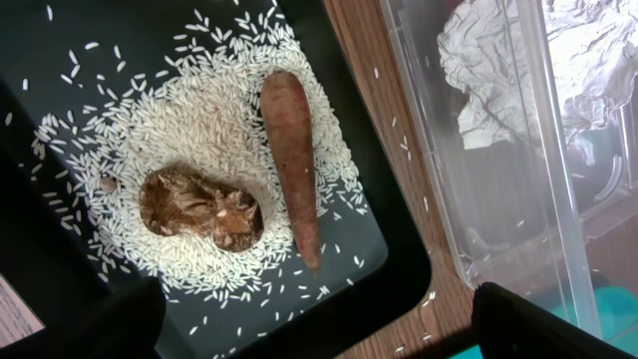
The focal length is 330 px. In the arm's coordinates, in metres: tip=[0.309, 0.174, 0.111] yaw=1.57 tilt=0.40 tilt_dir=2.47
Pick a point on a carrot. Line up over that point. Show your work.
Carrot: pixel (284, 103)
Where the gripper would land: (271, 208)
Offset right in the image ≈ 0.004 m
Offset up in the image ≈ 0.063 m
Image right, in the arm's axes = (cos(yaw), sin(yaw)) = (cos(1.57), sin(1.57)) = (0.001, 1.000)
Image up, in the arm's axes = (-sin(yaw), cos(yaw)) = (-1.000, 0.001)
Move = offset right * image right + offset up * image up = 0.004 * (0.001, 1.000) + 0.063 * (-1.000, 0.001) = (-0.063, 0.004) m
Goal = tip + move = (0.309, 0.174) + (-0.063, 0.004) = (0.246, 0.178) m
Length of the move = sqrt((-0.063)^2 + 0.004^2) = 0.063 m
Already lined up (within 0.02 m)? 0.063 >= 0.02, so no
